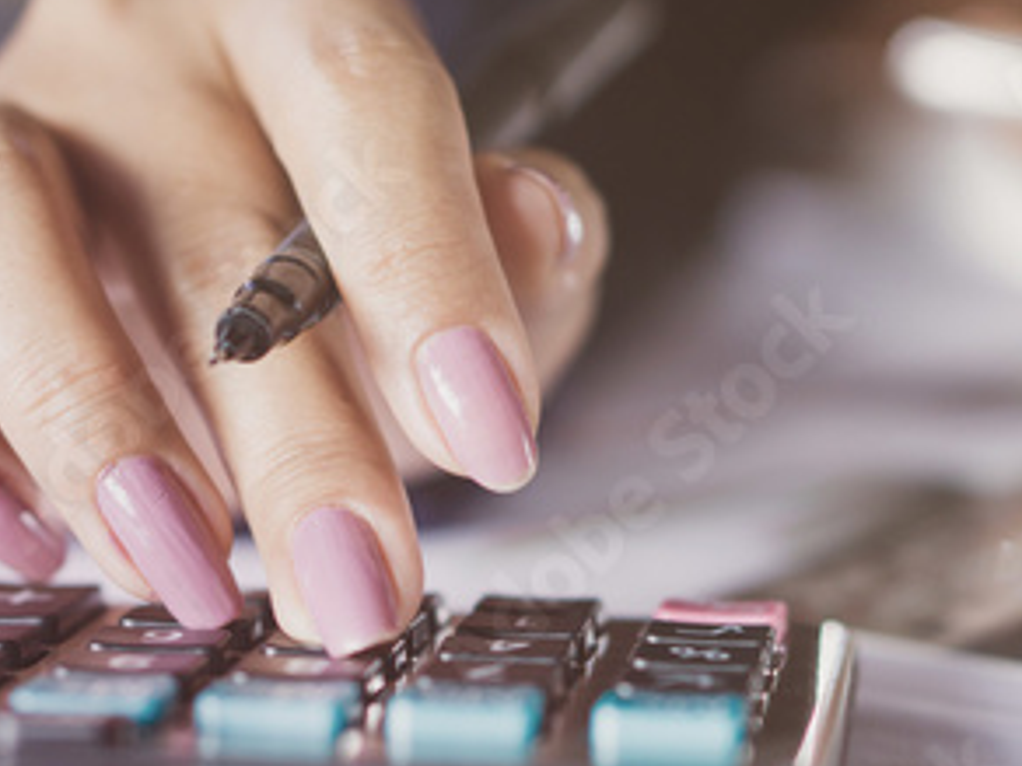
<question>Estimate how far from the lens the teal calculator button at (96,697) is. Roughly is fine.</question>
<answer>about 9 inches</answer>
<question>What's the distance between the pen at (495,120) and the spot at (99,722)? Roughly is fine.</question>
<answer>about 4 inches</answer>
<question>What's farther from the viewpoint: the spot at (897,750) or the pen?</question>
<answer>the pen</answer>
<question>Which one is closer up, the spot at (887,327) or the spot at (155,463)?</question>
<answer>the spot at (155,463)</answer>
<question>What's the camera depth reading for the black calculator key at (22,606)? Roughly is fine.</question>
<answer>about 10 inches</answer>
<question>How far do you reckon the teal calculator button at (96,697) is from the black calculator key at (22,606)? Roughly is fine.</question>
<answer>about 1 inch</answer>
